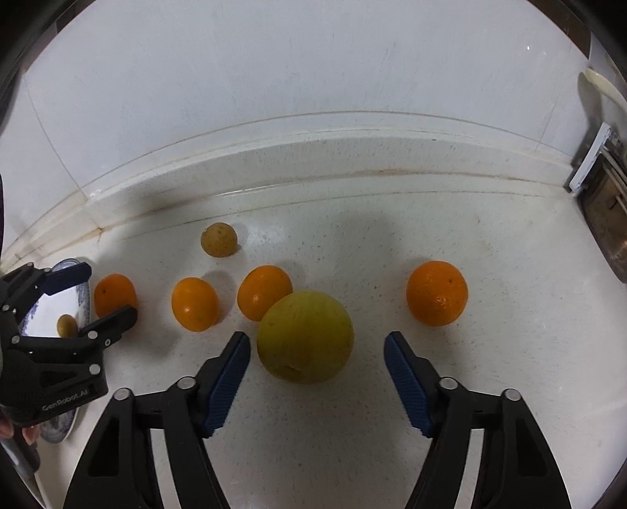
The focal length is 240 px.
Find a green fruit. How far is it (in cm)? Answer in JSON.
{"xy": [305, 338], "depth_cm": 9.9}
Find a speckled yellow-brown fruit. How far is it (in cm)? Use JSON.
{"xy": [218, 241], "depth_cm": 15.9}
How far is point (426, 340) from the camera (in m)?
0.14
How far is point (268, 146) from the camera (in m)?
0.18
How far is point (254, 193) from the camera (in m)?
0.21
